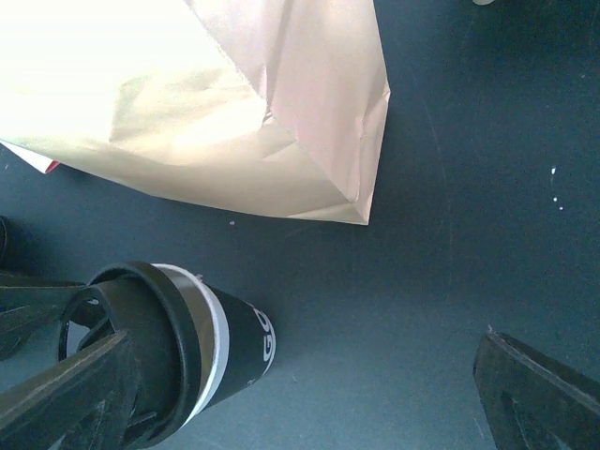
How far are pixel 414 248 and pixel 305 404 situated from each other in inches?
5.39

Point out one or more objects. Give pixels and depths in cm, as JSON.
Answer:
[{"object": "takeout coffee cup", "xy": [202, 352], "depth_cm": 17.1}]

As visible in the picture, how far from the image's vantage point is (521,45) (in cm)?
28.2

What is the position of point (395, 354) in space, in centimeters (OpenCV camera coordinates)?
(6.8, 8.9, 25.2)

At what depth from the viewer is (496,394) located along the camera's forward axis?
3.30 inches

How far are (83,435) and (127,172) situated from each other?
131 mm

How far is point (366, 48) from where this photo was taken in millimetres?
214

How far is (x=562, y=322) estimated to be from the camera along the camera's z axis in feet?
0.741

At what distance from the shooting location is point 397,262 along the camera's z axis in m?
0.268

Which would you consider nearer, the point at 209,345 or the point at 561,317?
the point at 209,345

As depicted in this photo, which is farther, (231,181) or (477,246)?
(477,246)

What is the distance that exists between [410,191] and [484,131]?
71mm

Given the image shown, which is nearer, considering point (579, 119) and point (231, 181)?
point (231, 181)

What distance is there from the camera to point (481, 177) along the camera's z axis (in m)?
0.265

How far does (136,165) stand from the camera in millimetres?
159

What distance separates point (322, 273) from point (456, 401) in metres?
0.123

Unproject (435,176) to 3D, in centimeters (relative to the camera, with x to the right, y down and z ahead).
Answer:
(10.5, -3.7, 27.6)

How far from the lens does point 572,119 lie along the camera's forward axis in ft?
0.840
